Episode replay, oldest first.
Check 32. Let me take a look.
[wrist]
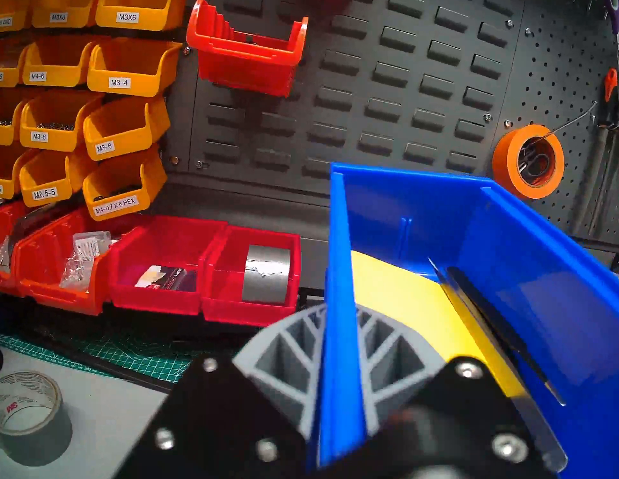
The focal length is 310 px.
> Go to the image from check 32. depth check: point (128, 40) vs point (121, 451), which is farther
The farther one is point (128, 40).
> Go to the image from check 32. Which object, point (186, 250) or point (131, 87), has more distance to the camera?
Point (186, 250) sits farther back.
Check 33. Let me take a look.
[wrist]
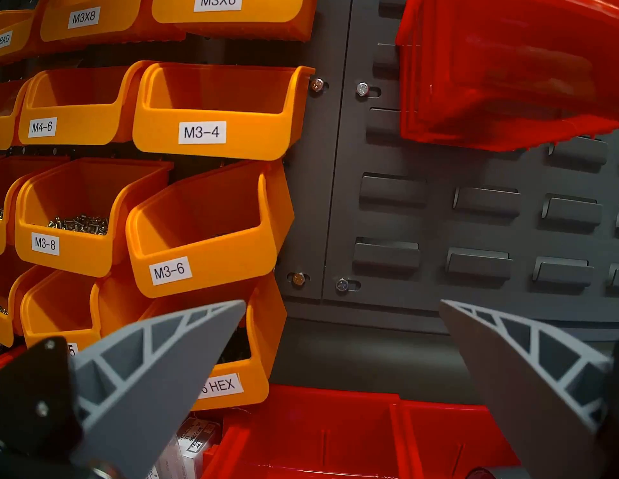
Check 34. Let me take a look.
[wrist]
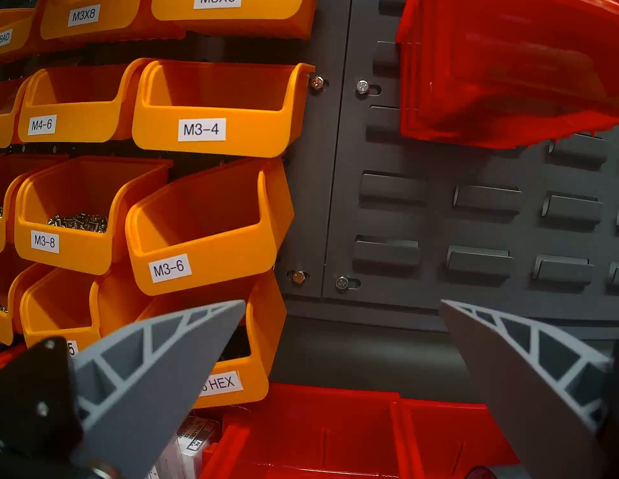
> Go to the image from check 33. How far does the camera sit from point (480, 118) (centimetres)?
Somewhere near 12.1 centimeters.
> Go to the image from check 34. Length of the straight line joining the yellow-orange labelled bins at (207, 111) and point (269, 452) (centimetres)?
It comes to 24.5 centimeters.
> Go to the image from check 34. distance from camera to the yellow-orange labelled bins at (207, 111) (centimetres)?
Maybe 16.2 centimeters.
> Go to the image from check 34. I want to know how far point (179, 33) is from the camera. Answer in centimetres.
Roughly 21.3 centimeters from the viewpoint.
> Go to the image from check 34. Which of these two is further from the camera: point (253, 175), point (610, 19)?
Point (253, 175), it's more distant.
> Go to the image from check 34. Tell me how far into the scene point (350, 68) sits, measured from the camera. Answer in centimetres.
Its depth is about 22.5 centimeters.
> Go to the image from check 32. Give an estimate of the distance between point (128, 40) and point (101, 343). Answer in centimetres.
I get 40.6 centimeters.
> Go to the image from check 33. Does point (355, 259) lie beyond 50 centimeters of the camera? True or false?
false
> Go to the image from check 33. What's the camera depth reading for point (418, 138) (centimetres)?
Maybe 19.9 centimeters.
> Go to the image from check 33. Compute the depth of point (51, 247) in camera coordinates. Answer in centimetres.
18.9 centimeters or so.
